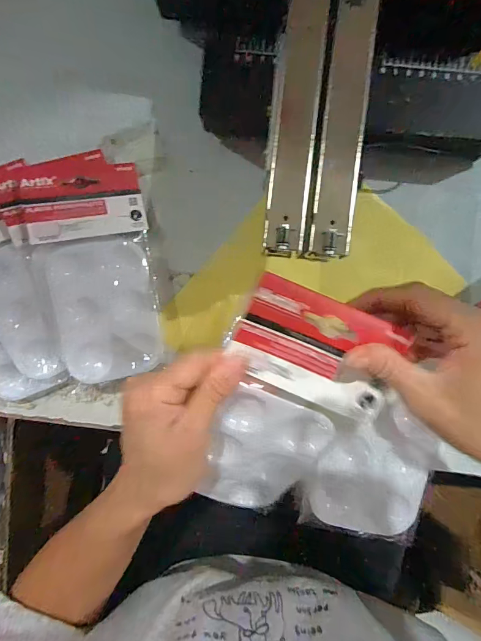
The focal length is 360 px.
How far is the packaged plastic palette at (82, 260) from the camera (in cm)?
33.4
